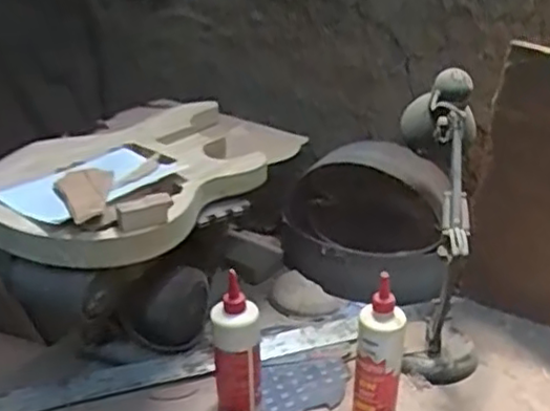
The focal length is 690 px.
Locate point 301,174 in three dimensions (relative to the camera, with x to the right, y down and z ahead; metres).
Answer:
(0.054, -0.061, 1.392)

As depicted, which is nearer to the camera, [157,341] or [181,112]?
[157,341]

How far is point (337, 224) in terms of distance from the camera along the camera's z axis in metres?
1.44

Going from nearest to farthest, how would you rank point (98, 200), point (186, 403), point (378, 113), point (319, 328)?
point (98, 200), point (186, 403), point (319, 328), point (378, 113)

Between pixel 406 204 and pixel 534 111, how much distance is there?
1.241 ft

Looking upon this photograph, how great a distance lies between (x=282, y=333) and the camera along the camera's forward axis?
1.16 metres

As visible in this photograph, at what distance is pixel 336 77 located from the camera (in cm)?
136.7

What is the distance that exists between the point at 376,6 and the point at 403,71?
4.90 inches

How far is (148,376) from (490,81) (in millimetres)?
744

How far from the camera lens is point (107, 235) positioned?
0.84m

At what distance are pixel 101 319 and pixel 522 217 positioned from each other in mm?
698

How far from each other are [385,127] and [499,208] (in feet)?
0.96

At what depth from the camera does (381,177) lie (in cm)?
130.0

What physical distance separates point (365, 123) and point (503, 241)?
341 mm

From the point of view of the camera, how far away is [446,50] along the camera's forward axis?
1.16m

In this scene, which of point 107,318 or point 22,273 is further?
point 107,318

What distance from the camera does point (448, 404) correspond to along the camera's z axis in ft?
3.37

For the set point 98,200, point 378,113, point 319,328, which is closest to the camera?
point 98,200

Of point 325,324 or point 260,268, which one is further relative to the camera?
point 260,268

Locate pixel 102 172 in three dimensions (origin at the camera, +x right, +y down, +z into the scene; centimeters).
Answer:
(-23.3, -4.4, 97.6)

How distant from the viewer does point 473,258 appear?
1227mm

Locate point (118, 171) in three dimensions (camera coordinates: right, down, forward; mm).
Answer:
(-213, -46, 980)

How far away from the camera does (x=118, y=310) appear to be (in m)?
1.07
